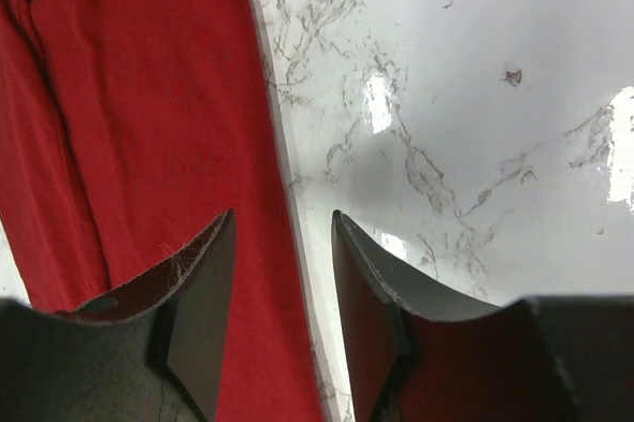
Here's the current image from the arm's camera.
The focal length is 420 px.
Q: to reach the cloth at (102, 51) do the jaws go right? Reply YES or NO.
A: NO
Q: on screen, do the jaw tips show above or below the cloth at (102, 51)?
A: The jaw tips appear below the cloth at (102, 51) in the image.
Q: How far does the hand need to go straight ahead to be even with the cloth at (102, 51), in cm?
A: The cloth at (102, 51) is 8.8 cm ahead.
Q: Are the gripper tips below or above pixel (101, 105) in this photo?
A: The gripper tips appear below pixel (101, 105) in the photo.
